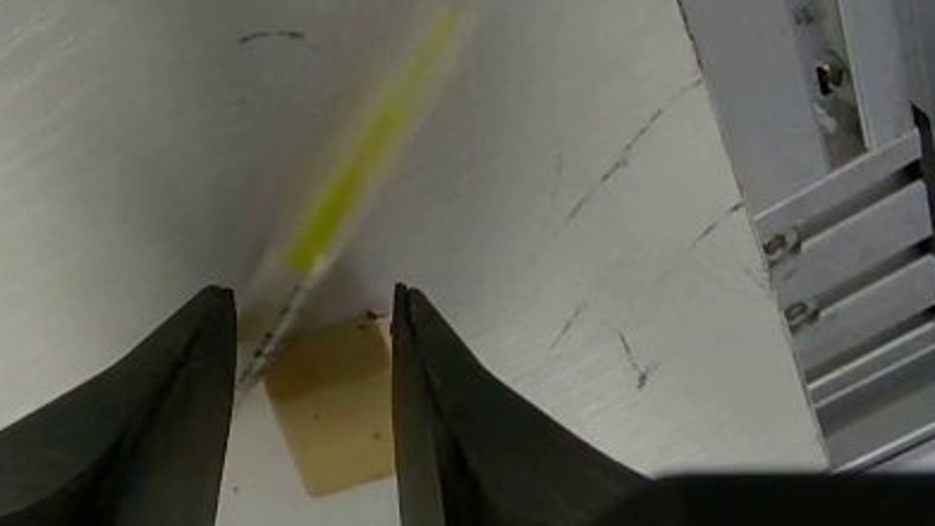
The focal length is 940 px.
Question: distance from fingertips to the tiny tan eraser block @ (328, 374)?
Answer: About 18 millimeters straight-line.

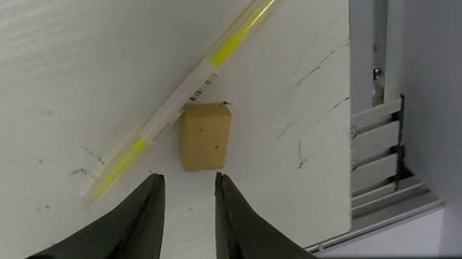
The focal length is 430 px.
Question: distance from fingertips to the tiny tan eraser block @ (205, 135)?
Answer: About 59 millimeters straight-line.

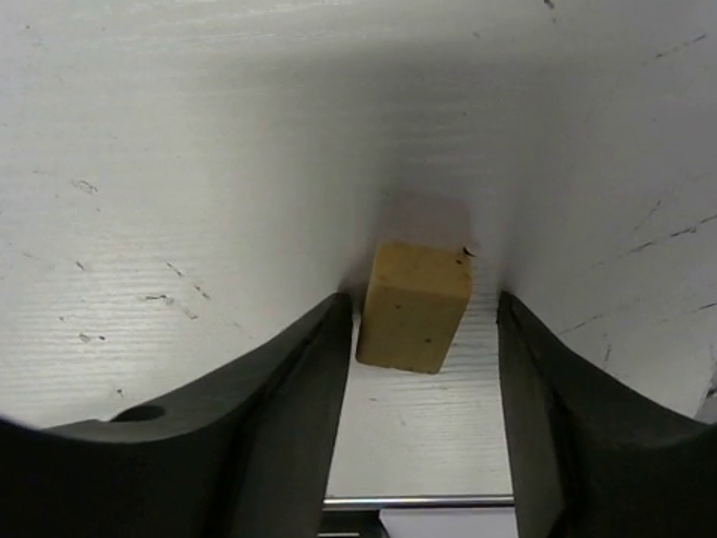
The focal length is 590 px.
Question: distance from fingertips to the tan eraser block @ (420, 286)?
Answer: About 22 millimeters straight-line.

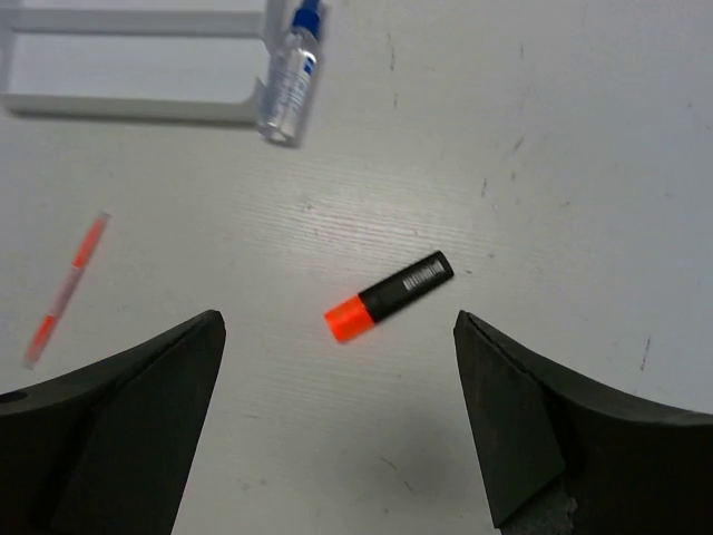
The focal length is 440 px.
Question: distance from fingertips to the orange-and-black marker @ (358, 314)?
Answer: About 186 millimeters straight-line.

